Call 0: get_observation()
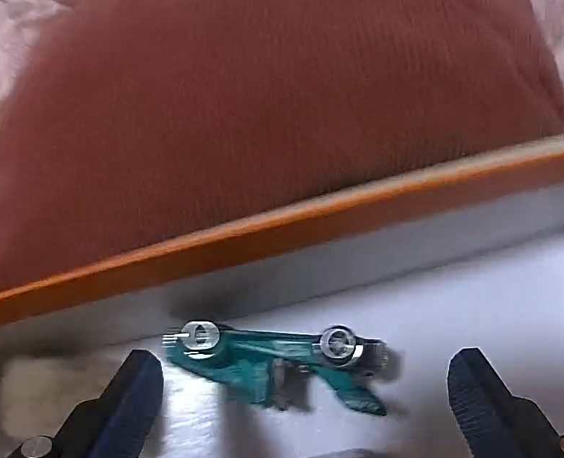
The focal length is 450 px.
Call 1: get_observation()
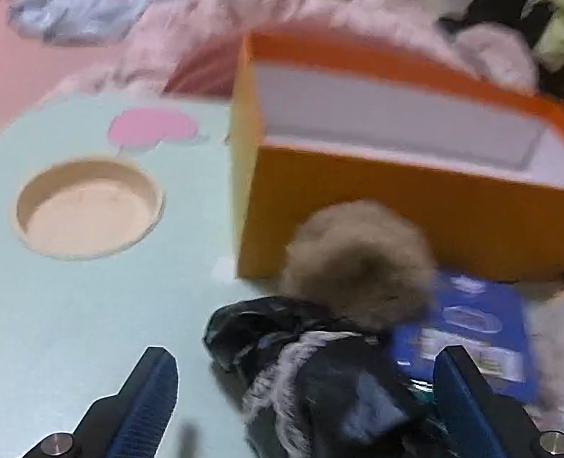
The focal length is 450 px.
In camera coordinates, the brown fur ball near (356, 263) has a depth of 14.4 cm.
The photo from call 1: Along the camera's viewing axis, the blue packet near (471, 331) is 15.7 cm out.
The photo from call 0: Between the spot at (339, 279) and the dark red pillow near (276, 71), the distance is 8.6 cm.
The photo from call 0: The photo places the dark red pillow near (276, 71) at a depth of 17.0 cm.
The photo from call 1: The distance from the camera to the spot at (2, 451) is 11.0 cm.
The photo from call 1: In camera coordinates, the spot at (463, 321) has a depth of 16.1 cm.
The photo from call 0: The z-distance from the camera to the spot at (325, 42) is 17.1 cm.
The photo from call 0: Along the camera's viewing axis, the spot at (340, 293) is 15.8 cm out.
